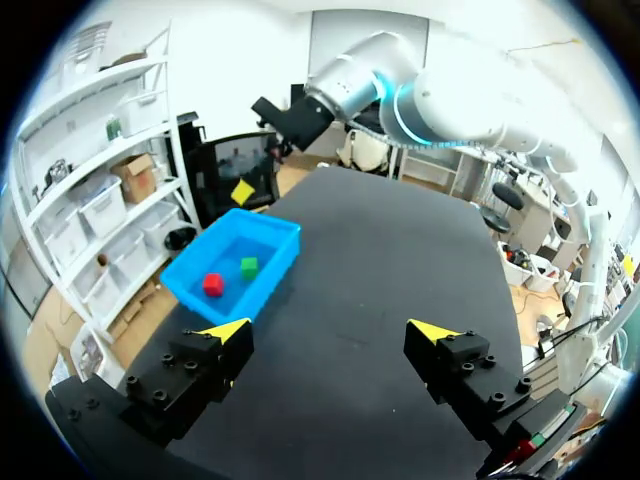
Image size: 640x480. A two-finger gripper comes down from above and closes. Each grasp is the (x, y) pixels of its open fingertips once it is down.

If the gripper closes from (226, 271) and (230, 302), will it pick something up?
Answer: No

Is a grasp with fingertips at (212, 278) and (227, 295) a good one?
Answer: Yes

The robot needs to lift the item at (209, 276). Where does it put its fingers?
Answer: [[198, 290], [232, 291]]

